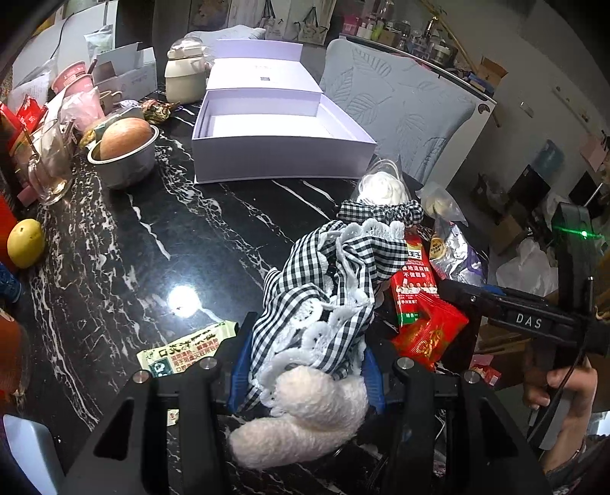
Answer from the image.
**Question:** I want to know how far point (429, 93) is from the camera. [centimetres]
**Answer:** ~43.9 cm.

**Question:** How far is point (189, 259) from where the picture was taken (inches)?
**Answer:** ~7.3 in.

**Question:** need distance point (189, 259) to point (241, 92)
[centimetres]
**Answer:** ~33.6 cm.

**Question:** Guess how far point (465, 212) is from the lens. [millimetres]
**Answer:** ~1731 mm.

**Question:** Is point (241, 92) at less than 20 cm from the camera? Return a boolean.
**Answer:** False

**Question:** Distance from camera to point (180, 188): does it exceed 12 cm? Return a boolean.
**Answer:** True

